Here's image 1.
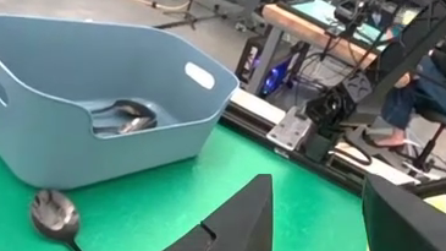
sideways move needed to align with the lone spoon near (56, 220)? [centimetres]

left 21.3 centimeters

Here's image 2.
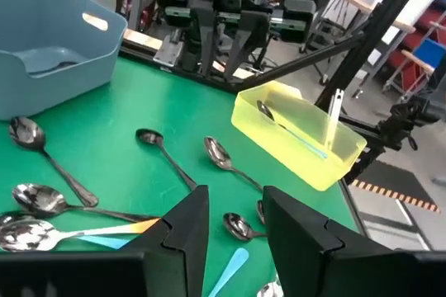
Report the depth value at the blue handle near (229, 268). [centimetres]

32.1 centimeters

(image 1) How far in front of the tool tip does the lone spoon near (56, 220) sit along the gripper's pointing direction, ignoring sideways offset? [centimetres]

20.3 centimeters

